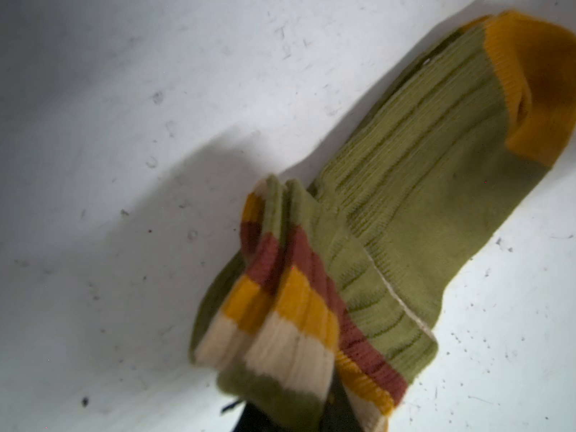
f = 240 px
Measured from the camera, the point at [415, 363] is 3.8 inches away.
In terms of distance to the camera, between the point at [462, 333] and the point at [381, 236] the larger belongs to the point at [462, 333].
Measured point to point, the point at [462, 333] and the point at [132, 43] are 7.6 inches apart.
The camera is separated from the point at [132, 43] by 3.3 inches.
